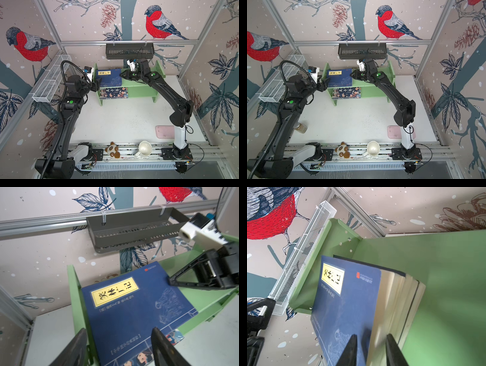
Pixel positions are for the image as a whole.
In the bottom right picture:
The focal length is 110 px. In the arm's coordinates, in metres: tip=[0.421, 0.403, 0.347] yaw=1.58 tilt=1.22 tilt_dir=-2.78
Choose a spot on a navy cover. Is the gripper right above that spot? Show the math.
Navy cover: at (347, 298)
Spot straight below the gripper: (369, 339)
Offset right in the image ≈ -0.028 m
Offset up in the image ≈ 0.040 m
Image right, in the arm's axes = (cos(yaw), sin(yaw)) = (cos(1.58), sin(1.58)) = (-0.009, 1.000)
Image up, in the arm's axes = (-sin(yaw), cos(yaw)) = (-1.000, -0.009)
Move = offset right × image right + offset up × image up = -0.028 × (-0.009, 1.000) + 0.040 × (-1.000, -0.009) = (-0.040, -0.028) m
Goal = tip + move = (0.421, 0.403) + (-0.040, -0.028) = (0.381, 0.375) m
Length of the move = √((-0.040)² + (-0.028)²) = 0.049 m
Lined up (within 0.02 m)? 0.049 ≥ 0.02, so no
